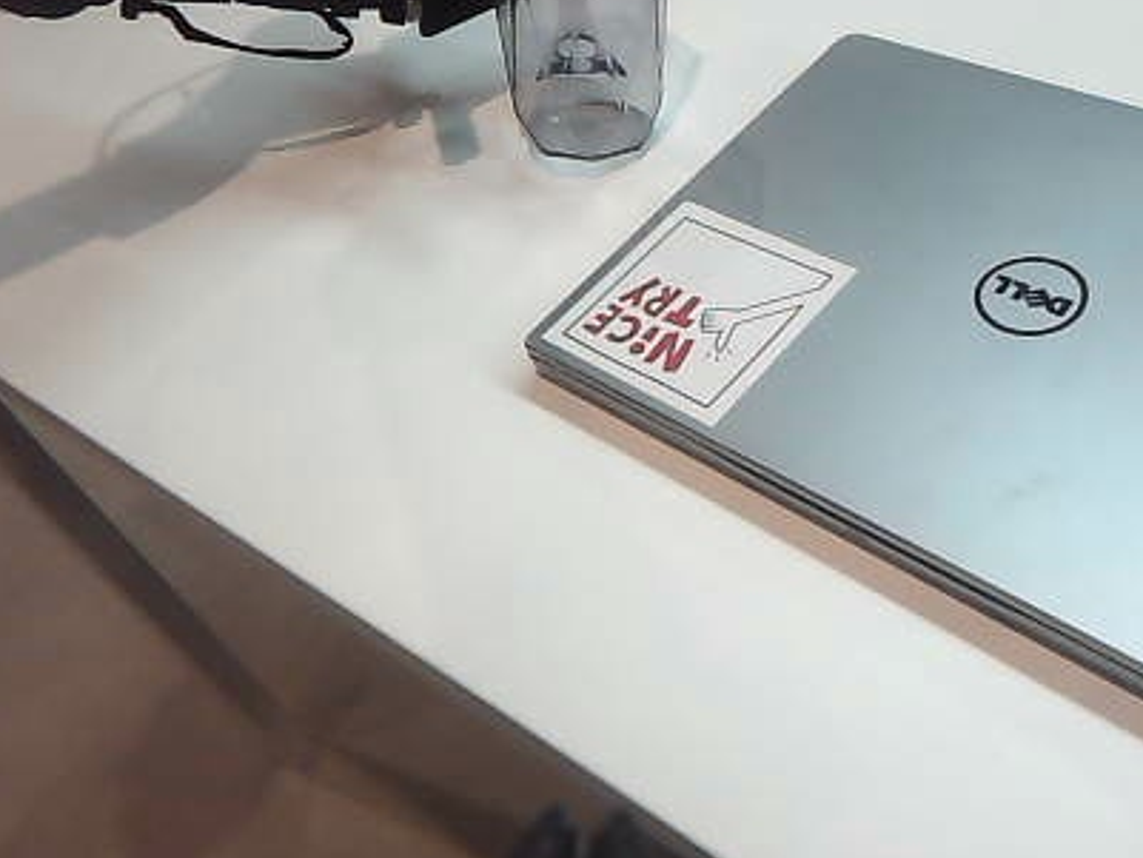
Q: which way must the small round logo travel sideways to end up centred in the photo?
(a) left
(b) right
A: a
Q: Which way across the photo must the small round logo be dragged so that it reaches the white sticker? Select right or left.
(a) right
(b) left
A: b
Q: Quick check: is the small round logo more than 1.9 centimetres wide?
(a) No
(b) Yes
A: b
